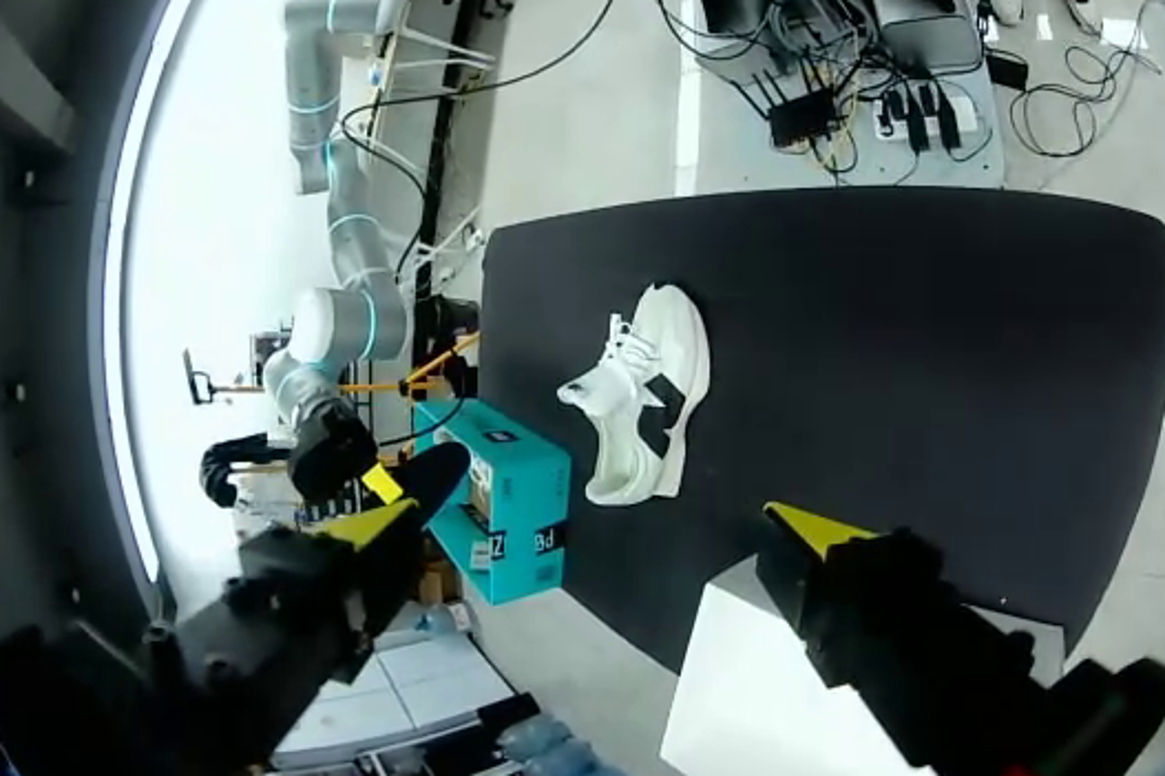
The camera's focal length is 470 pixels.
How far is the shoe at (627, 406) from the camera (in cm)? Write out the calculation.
Actual size ≈ 28.2 cm
Edges: (601, 502), (662, 285)
Apparent size = √((662 − 601)² + (502 − 285)²) = 225 px
Distance from the camera = focal length × actual size / apparent size = 470 × 28.2 / 225 = 58.9 cm
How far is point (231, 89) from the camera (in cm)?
227.1
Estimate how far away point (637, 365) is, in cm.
55.1
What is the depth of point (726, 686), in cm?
36.0
